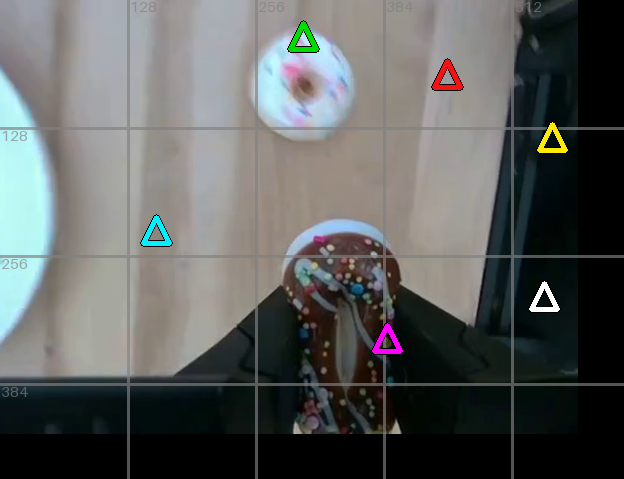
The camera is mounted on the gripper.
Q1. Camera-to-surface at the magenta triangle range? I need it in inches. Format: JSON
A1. {"value_in": 3.3}

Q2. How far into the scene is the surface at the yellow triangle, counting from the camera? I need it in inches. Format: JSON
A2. {"value_in": 7.7}

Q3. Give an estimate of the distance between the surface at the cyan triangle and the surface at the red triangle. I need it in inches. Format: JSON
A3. {"value_in": 6.7}

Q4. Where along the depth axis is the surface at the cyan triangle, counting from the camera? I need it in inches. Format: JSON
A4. {"value_in": 8.1}

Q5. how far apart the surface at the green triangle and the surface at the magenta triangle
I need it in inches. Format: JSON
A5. {"value_in": 5.7}

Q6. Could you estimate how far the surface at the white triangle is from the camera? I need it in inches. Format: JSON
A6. {"value_in": 8.2}

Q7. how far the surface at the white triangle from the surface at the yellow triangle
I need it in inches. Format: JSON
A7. {"value_in": 3.4}

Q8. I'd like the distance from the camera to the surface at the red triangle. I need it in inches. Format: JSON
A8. {"value_in": 7.7}

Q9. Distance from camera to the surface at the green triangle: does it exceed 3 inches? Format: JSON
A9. {"value": true}

